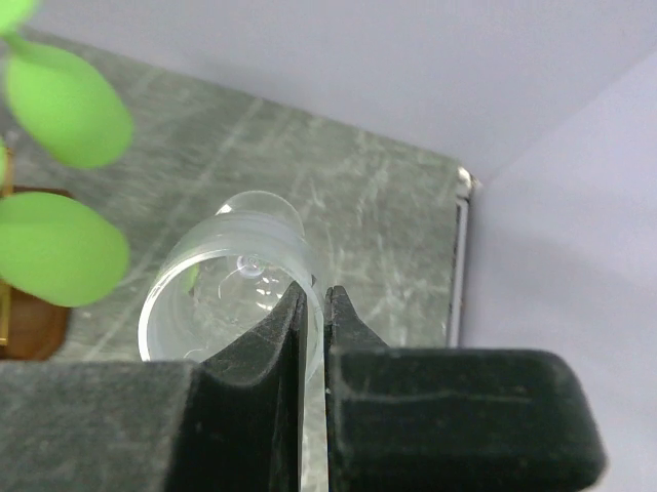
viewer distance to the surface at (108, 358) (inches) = 17
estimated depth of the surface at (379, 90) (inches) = 21
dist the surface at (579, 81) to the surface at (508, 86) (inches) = 3
